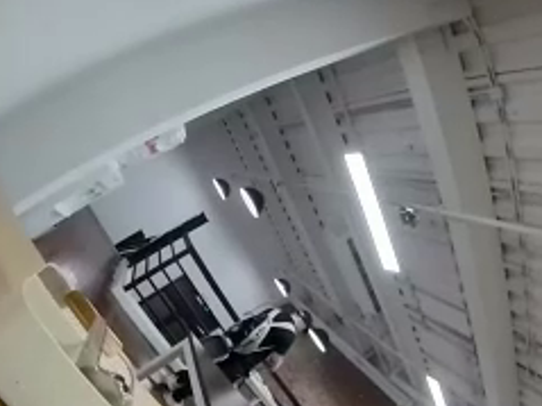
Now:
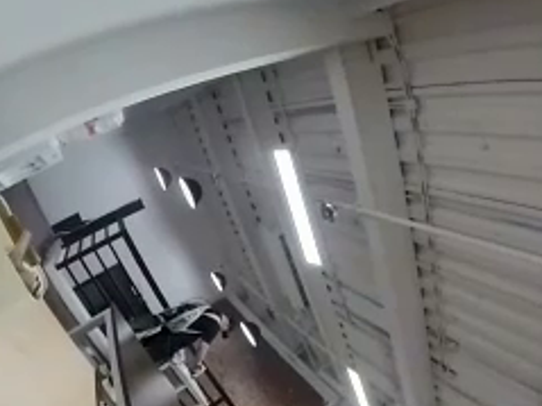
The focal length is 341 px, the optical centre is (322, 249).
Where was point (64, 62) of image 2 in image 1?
[126, 90]
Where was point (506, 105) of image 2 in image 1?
out of view
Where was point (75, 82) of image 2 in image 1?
[141, 110]
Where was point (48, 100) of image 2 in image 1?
[114, 133]
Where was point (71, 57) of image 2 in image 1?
[133, 84]
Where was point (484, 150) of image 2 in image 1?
out of view
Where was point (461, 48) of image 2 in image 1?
out of view
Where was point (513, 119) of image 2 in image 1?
out of view
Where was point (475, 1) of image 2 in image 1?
out of view
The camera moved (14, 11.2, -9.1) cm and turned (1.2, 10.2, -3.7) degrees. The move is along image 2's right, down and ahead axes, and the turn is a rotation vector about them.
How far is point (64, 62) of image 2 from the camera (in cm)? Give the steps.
Same point in image 1: (126, 90)
Lens distortion: too large to triangulate
Depth ≈ 96.7 cm
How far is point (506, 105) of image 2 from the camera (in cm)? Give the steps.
Same point in image 1: out of view, so can't triangulate
Depth ≈ 141.0 cm
